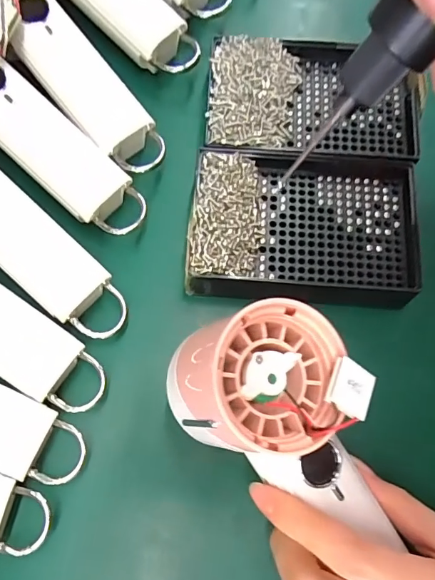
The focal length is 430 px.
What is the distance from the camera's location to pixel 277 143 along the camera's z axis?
305 millimetres

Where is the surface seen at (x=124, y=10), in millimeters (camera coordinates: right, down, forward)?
(-63, -175, 323)

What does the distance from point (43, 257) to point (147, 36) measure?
0.553ft

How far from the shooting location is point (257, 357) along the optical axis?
0.177 m

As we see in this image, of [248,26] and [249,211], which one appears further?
[248,26]

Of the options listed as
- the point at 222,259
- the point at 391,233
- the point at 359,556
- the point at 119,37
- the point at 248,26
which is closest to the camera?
the point at 359,556

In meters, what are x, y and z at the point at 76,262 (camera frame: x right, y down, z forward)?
(-0.082, -0.013, 0.252)

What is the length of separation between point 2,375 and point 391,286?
0.230 metres

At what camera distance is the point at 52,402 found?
22.0 cm

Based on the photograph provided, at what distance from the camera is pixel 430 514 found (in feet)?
0.649

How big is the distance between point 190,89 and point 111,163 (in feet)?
0.326

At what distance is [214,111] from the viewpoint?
29.9 cm

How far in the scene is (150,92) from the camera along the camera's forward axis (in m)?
0.336

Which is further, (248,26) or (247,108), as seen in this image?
(248,26)

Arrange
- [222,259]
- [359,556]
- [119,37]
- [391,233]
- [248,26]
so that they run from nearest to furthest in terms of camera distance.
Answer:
[359,556] → [222,259] → [391,233] → [119,37] → [248,26]

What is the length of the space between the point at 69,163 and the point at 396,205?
0.205 metres

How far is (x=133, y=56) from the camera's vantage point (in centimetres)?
33.1

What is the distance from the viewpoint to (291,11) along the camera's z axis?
37.6 cm

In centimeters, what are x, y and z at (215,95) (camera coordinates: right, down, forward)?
(-0.3, -11.7, 30.7)

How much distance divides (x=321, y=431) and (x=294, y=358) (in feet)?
0.105

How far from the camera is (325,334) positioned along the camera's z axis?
0.596 ft

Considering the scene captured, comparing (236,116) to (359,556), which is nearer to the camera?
(359,556)

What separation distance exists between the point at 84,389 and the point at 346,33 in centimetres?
31.5
